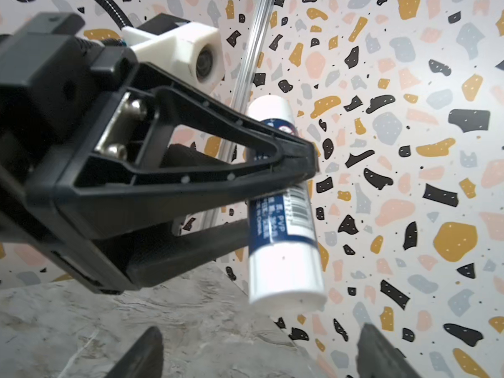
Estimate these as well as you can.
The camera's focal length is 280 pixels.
The lateral and vertical move bringing the gripper in line with the glue stick at (286,265) is 9 mm right and 27 mm up.
